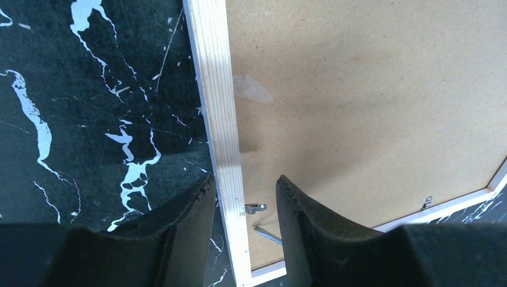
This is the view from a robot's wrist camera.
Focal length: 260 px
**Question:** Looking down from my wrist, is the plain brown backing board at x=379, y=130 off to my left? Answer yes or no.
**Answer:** No.

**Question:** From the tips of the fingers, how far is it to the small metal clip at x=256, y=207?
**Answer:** Around 54 millimetres.

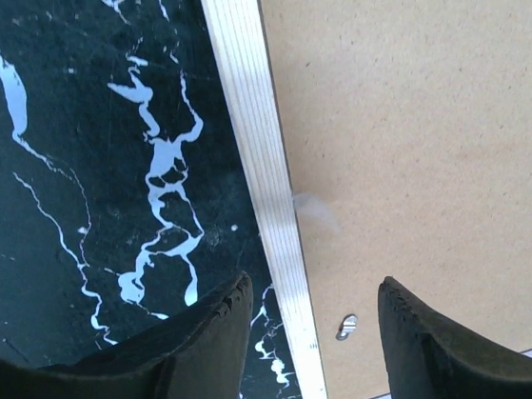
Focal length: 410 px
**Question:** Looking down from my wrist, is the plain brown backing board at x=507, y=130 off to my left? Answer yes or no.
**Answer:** No.

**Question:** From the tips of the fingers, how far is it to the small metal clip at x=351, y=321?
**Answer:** Around 91 millimetres.

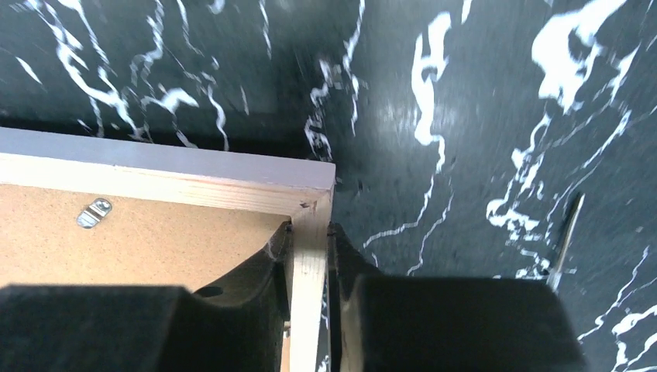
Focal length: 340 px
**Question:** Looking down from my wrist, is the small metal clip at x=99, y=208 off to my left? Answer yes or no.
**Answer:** Yes.

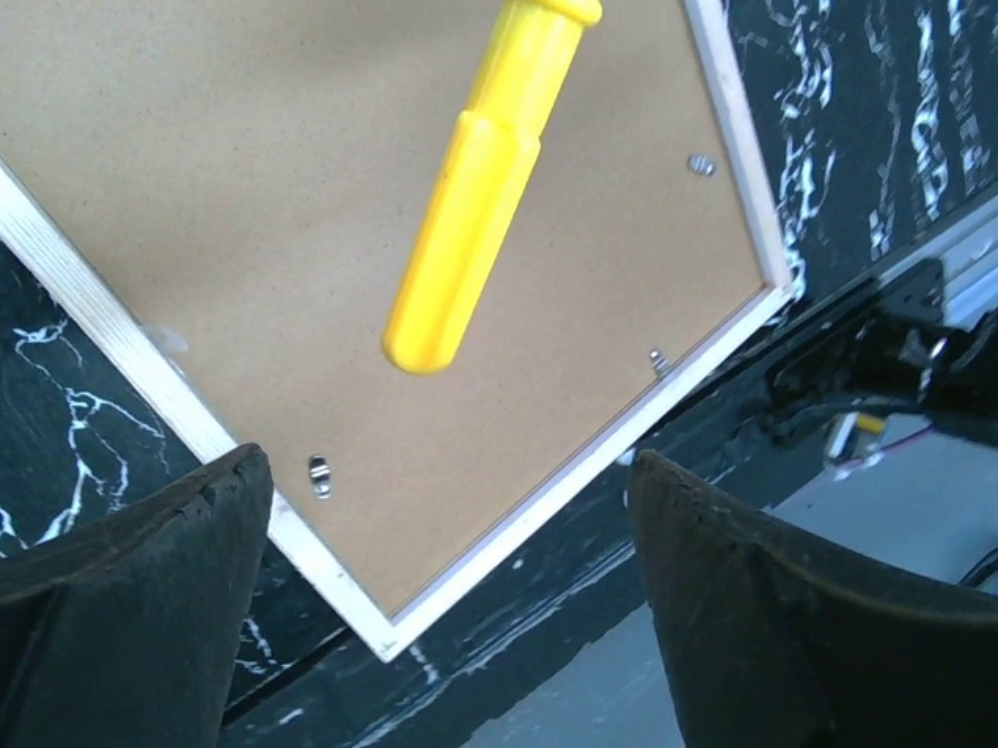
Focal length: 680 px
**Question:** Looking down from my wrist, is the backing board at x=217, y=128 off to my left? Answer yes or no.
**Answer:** Yes.

